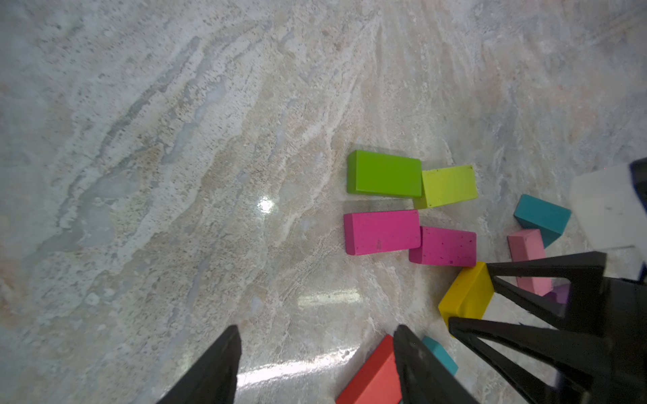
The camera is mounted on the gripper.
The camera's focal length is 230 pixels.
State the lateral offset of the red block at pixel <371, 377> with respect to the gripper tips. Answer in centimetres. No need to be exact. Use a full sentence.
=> In the left-right direction, the red block at pixel <371, 377> is displaced from the claw by 4 centimeters right.
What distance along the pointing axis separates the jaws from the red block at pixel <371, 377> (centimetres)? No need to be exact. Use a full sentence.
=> Moving straight along its axis, the tool tip reaches the level of the red block at pixel <371, 377> after 3 centimeters.
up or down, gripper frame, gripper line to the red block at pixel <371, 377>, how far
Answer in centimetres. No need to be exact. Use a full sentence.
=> Seen from the wrist camera, the red block at pixel <371, 377> sits off the gripper axis vertically, at 9 centimeters down.
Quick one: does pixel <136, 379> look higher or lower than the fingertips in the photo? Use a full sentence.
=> Pixel <136, 379> is lower in the photo.
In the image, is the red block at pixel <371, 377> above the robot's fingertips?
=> No.
